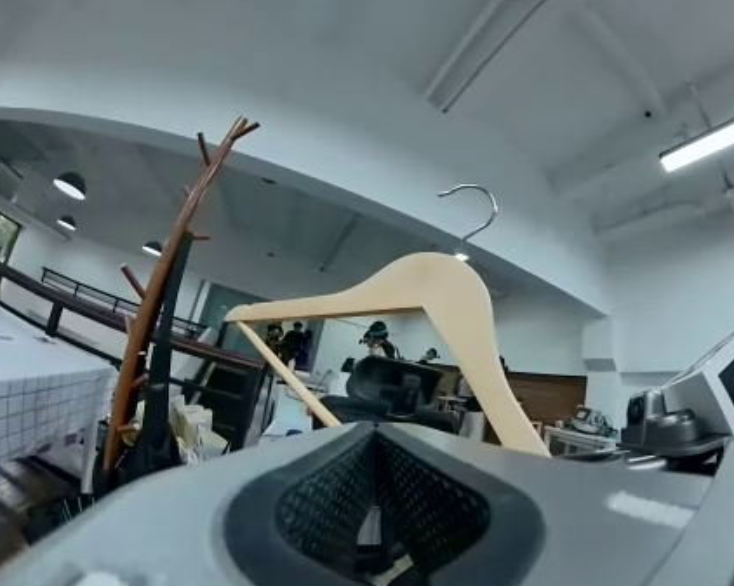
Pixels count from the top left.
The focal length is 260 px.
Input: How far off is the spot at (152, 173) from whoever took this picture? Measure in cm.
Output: 362.1cm
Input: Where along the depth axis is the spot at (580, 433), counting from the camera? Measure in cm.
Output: 197.2cm
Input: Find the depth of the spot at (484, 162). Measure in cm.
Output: 213.3cm
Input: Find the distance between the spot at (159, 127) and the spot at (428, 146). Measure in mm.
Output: 1966mm
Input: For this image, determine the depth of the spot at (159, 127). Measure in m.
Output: 1.270m
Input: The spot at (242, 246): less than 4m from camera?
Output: no
